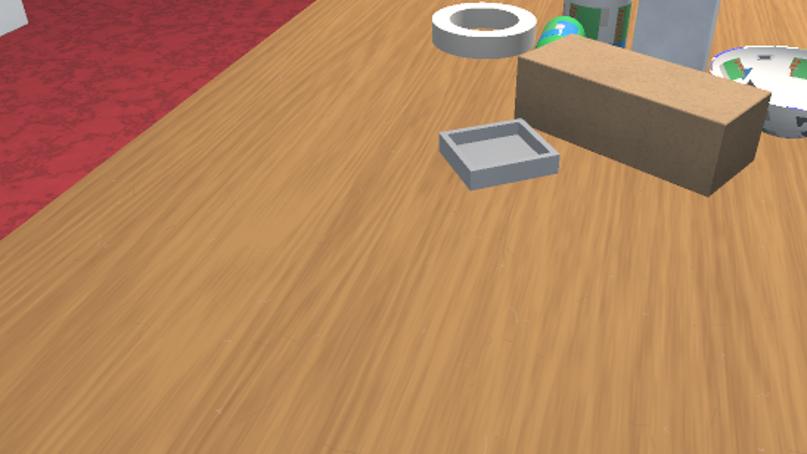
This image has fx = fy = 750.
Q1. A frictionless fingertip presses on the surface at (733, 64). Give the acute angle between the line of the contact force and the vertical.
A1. 55 degrees

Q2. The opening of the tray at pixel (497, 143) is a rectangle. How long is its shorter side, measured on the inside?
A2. 5.6 centimeters

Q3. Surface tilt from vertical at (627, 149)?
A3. 0 degrees

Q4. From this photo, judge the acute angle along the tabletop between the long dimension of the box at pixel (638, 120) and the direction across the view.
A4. 46 degrees

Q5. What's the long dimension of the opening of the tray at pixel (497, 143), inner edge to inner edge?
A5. 6.4 centimeters

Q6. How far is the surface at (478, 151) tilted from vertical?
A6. 90 degrees

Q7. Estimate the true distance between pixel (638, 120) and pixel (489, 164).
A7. 11.9 centimeters

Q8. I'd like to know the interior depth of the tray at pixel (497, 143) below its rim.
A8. 1.2 centimeters

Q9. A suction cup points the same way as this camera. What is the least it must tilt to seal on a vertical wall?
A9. 34 degrees

